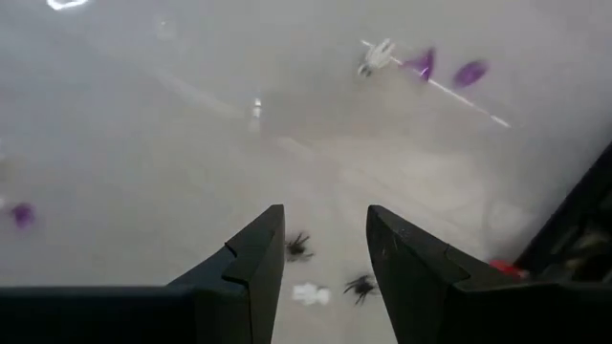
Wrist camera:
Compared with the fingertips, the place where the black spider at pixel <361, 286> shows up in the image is lower.
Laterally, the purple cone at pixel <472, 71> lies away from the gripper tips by 4.6 inches right.
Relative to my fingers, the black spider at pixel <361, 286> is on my right.
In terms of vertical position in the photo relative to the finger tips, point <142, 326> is further down.
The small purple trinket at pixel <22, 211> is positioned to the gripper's left.
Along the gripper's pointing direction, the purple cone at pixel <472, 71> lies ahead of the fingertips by 5.9 inches.
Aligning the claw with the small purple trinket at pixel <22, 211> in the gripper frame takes 10.5 inches left and 3.1 inches down.
